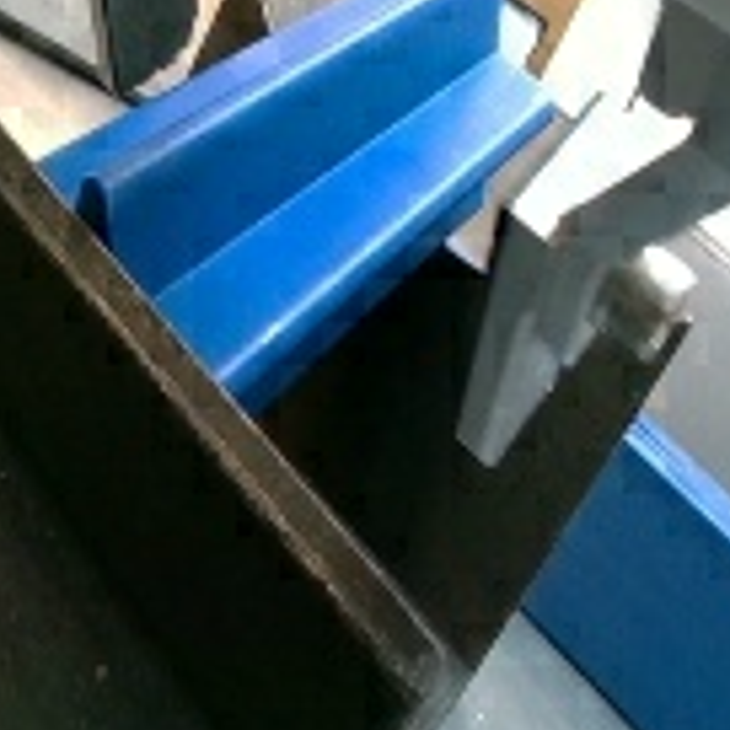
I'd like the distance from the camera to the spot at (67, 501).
Approximately 12.2 cm
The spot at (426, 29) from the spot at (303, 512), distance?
Approximately 9.5 cm
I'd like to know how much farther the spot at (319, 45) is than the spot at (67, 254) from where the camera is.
Approximately 4.6 cm
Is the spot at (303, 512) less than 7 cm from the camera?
No
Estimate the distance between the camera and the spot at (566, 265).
Approximately 11.8 cm
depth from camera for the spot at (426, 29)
Approximately 15.9 cm
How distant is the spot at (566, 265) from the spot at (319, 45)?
Approximately 5.2 cm
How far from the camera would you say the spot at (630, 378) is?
Approximately 16.9 cm
